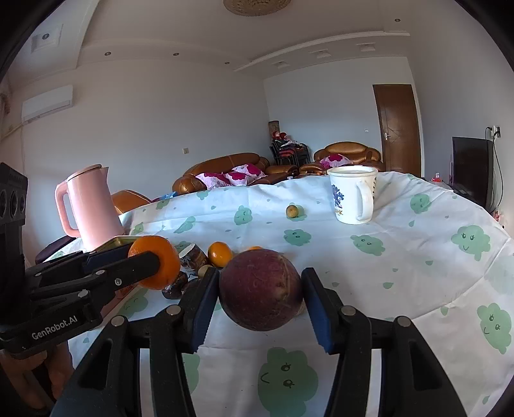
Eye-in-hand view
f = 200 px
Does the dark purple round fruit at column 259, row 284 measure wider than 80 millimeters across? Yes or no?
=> No.
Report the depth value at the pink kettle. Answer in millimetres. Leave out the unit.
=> 382
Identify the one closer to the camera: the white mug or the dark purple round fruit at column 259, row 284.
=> dark purple round fruit
